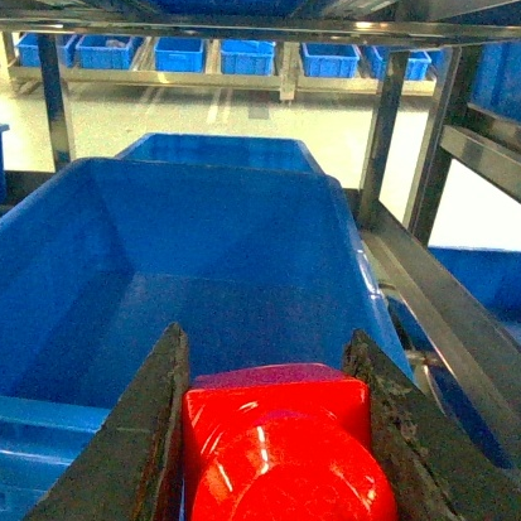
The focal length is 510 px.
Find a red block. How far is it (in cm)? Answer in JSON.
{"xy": [279, 447], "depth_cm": 6.6}
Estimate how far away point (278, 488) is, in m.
0.063
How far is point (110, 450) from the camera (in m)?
0.067
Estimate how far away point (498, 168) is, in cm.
76.5
